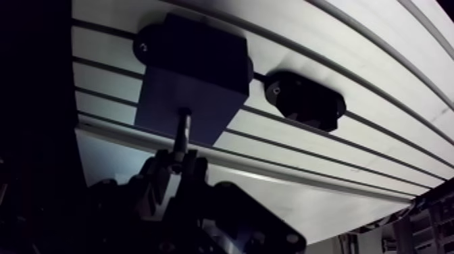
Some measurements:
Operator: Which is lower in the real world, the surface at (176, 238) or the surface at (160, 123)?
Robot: It's the surface at (160, 123).
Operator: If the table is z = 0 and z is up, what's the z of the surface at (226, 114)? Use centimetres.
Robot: Its height is 7.1cm.
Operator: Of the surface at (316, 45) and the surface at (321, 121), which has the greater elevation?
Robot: It's the surface at (321, 121).
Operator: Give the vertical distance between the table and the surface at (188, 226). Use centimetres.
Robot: Its height is 17.4cm.
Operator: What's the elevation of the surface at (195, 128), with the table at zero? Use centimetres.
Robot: Its height is 7.1cm.
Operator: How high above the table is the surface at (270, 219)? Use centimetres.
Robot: Its height is 16.7cm.
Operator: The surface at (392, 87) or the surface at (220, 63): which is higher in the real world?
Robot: It's the surface at (220, 63).
